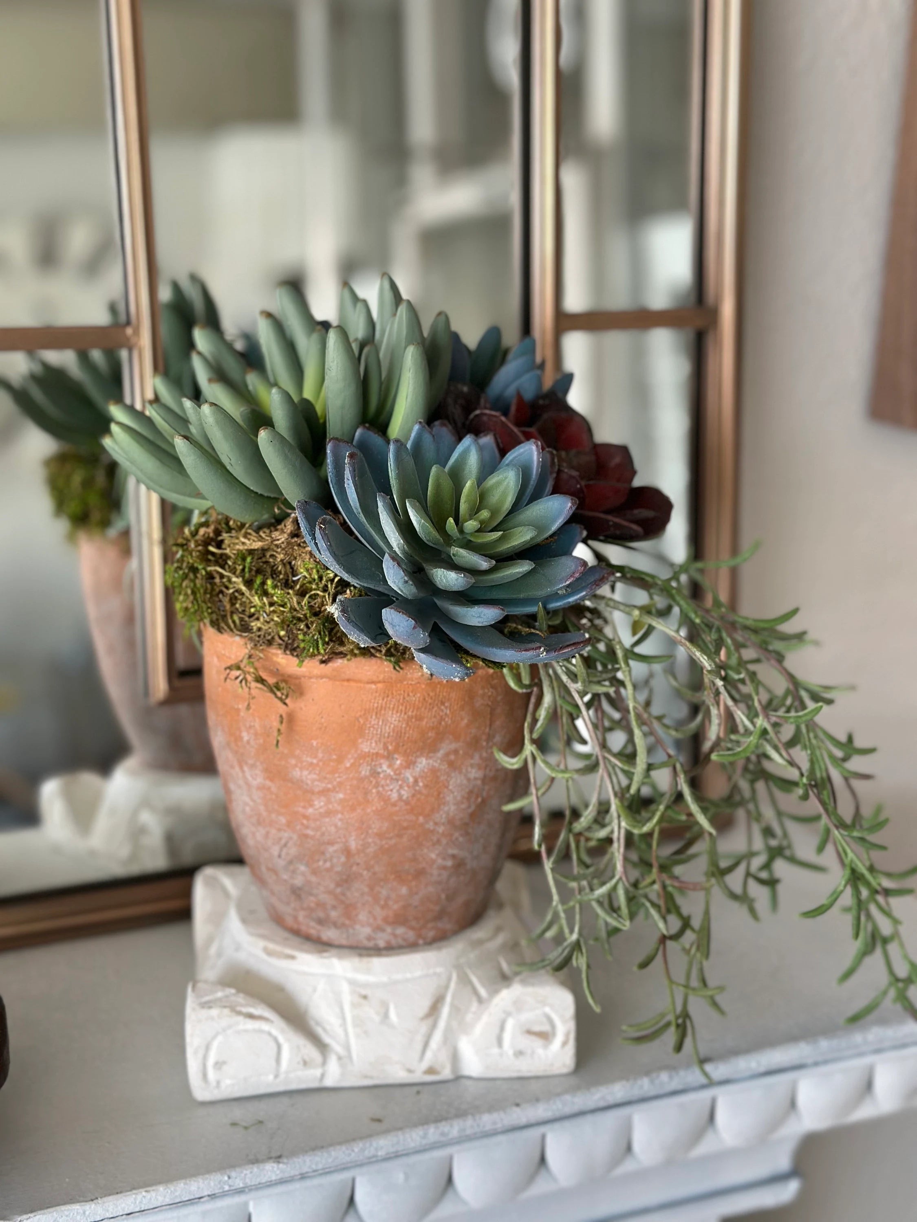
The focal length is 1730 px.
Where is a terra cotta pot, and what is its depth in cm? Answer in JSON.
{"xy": [366, 791], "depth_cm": 69.5}
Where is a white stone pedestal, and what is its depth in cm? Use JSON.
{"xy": [364, 1002], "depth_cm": 72.5}
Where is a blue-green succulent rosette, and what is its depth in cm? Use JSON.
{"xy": [450, 549], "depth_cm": 64.4}
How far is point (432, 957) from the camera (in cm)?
73.6
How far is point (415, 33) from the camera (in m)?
0.922
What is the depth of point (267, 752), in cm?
70.8
